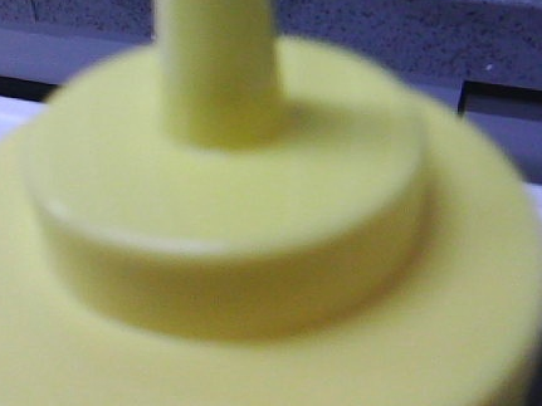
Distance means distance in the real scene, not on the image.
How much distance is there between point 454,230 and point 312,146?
0.018m

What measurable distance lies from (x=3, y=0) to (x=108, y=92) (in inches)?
11.45

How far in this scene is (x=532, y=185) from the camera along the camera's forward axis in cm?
31.5

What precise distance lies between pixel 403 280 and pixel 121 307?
28mm

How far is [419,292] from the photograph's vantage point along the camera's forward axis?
0.209 feet

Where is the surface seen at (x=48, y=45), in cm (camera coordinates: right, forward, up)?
(-13.1, 35.6, 9.2)

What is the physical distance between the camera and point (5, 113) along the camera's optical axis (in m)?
0.366

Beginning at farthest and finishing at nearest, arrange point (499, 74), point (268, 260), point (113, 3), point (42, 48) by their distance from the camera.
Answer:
point (42, 48), point (113, 3), point (499, 74), point (268, 260)

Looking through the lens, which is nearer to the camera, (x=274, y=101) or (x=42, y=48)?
(x=274, y=101)

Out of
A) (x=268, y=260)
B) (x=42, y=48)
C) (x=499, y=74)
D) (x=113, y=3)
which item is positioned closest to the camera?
(x=268, y=260)

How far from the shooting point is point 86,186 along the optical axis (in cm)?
5.9

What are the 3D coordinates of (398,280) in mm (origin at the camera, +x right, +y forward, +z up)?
(13, 64, -8)

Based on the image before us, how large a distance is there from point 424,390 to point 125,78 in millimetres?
48

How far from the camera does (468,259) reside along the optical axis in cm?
6.7

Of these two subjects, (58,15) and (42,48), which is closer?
(58,15)

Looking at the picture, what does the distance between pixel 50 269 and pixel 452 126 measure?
47mm

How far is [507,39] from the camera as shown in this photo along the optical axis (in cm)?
26.2

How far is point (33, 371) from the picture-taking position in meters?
0.055

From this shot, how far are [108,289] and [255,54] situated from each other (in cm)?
2.8

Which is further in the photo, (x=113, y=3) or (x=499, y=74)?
(x=113, y=3)

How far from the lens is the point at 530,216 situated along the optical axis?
74 millimetres

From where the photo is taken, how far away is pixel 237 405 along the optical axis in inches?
2.12

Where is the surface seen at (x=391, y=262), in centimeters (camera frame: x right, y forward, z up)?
(1.2, 6.4, -0.6)
